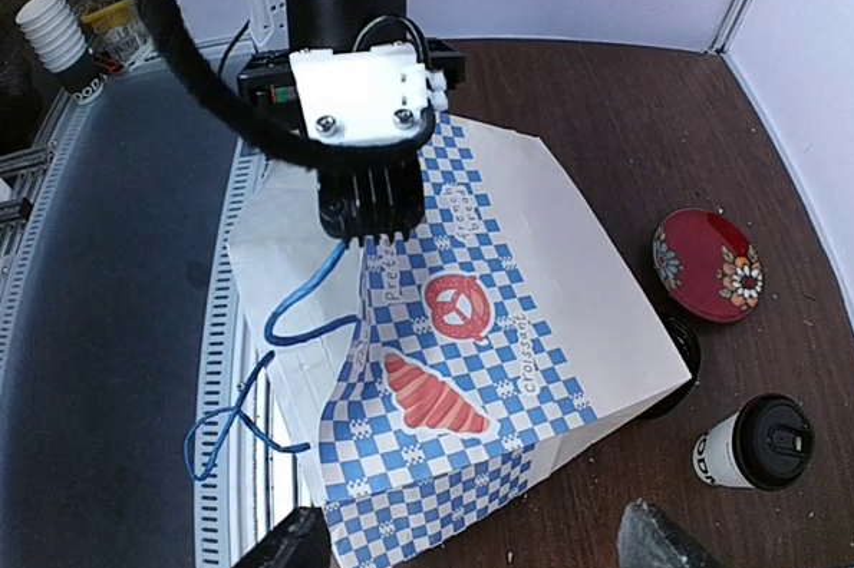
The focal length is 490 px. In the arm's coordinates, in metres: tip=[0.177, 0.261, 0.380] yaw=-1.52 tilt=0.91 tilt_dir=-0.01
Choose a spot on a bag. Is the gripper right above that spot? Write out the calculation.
Bag: at (508, 340)
Going straight down, the gripper lands at: (443, 522)
Gap right in the picture: about 0.040 m
Gap up in the picture: about 0.119 m
Picture right, in the arm's axes = (cos(yaw), sin(yaw)) = (cos(-1.52), sin(-1.52)) = (0.051, -0.999)
Picture up, in the arm's axes = (-sin(yaw), cos(yaw)) = (0.999, 0.051)
Move = gap right * picture right + gap up * picture up = 0.040 * (0.051, -0.999) + 0.119 * (0.999, 0.051) = (0.121, -0.034) m
New position = tip + move = (0.177, 0.261) + (0.121, -0.034) = (0.298, 0.227) m
Length of the move = sqrt(0.121^2 + (-0.034)^2) = 0.126 m
Lined up (within 0.02 m)? 0.126 >= 0.02, so no
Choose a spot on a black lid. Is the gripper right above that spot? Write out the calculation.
Black lid: at (772, 433)
Going straight down, the gripper lands at: (443, 522)
Gap right in the picture: about 0.280 m
Gap up in the picture: about 0.048 m
Picture right, in the arm's axes = (cos(yaw), sin(yaw)) = (cos(-1.52), sin(-1.52)) = (0.051, -0.999)
Picture up, in the arm's axes = (-sin(yaw), cos(yaw)) = (0.999, 0.051)
Move = gap right * picture right + gap up * picture up = 0.280 * (0.051, -0.999) + 0.048 * (0.999, 0.051) = (0.062, -0.277) m
New position = tip + move = (0.177, 0.261) + (0.062, -0.277) = (0.239, -0.016) m
Length of the move = sqrt(0.062^2 + (-0.277)^2) = 0.284 m
Lined up (within 0.02 m)? 0.284 >= 0.02, so no
